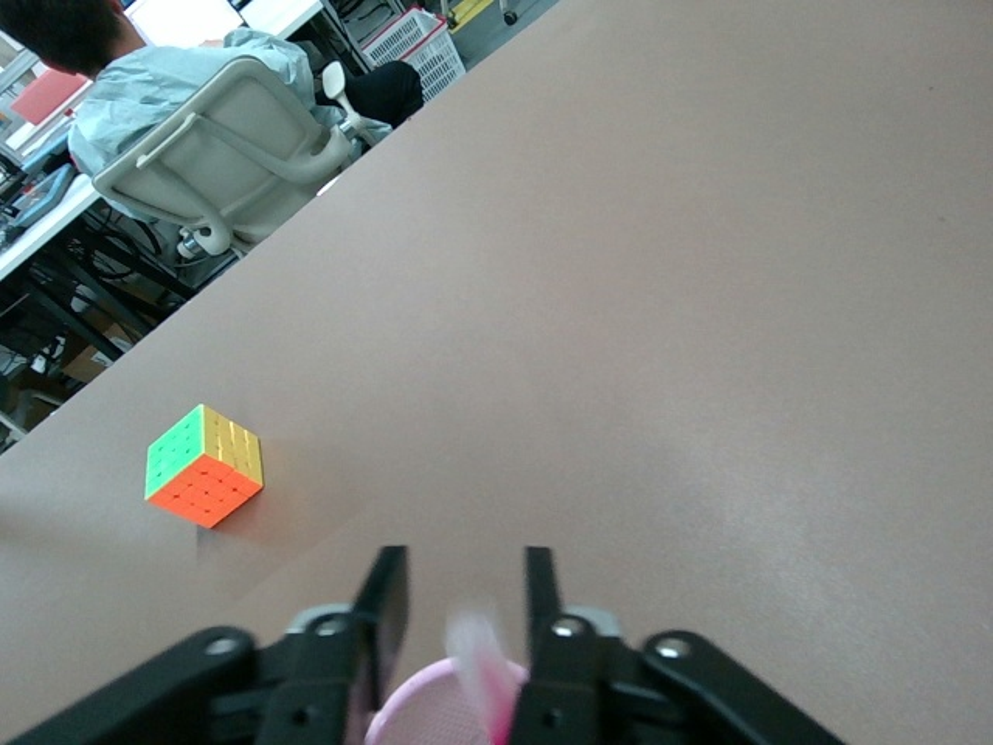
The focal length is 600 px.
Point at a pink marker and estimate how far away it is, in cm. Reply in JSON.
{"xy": [484, 669], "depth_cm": 20.2}
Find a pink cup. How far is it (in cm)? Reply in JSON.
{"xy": [450, 706], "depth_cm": 22.4}
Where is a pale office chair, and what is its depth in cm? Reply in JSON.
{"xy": [233, 148], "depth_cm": 137.6}
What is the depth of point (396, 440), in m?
0.426
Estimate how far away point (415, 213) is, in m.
0.588
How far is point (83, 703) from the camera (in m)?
0.096
